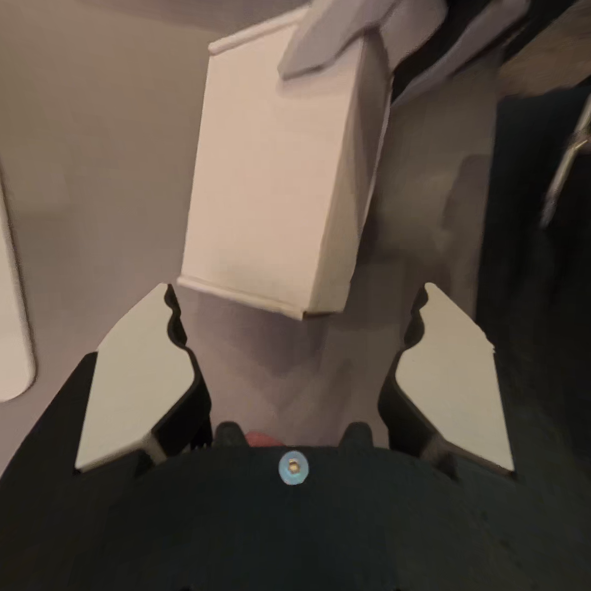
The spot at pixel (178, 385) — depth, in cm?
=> approx. 6.9 cm
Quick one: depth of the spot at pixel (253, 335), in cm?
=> approx. 23.0 cm
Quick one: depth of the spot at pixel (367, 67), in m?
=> approx. 0.119 m
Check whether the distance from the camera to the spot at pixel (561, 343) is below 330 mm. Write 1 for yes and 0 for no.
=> 1
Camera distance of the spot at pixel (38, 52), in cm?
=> approx. 18.8 cm
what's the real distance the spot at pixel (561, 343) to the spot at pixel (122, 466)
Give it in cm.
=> approx. 30.9 cm
